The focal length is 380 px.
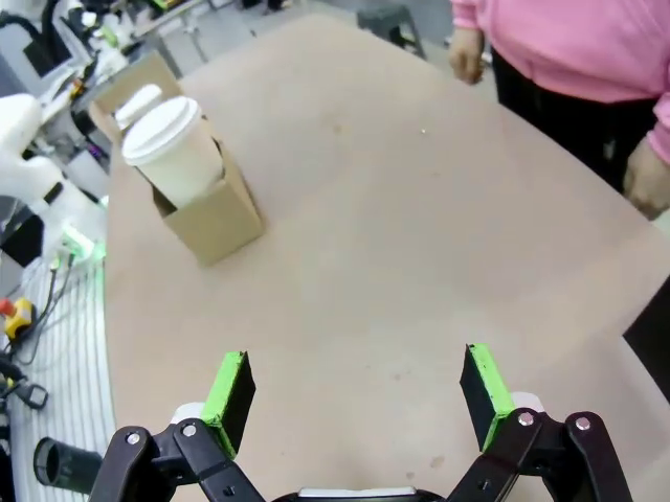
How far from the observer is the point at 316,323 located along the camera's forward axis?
0.353m

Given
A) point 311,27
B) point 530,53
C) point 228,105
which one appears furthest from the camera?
point 311,27

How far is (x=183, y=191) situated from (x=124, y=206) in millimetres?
297

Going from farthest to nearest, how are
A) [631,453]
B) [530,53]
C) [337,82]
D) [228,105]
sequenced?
[228,105], [337,82], [530,53], [631,453]

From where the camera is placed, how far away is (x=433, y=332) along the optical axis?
0.315 m

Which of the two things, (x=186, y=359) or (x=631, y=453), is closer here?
(x=631, y=453)

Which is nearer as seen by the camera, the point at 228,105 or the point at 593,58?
the point at 593,58

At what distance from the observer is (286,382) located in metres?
0.328

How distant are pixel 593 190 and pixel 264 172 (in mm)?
413

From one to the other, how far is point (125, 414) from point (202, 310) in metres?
0.153

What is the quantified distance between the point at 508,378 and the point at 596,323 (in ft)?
0.309

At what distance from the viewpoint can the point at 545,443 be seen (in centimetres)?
8.3

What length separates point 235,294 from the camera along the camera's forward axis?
402 millimetres

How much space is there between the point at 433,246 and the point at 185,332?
0.912ft

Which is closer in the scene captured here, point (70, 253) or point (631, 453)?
point (631, 453)

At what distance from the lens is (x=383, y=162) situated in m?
0.450

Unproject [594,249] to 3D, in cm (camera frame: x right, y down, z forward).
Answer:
(24.8, -0.9, 30.6)

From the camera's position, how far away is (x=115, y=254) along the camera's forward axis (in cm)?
51.6

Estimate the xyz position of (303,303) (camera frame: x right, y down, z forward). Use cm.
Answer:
(-3.1, 4.4, 37.0)

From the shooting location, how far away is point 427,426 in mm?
272

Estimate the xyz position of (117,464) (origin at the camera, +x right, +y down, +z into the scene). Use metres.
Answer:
(-0.055, 0.052, 0.075)

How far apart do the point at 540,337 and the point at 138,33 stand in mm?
2207

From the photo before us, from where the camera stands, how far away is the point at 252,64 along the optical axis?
0.756m
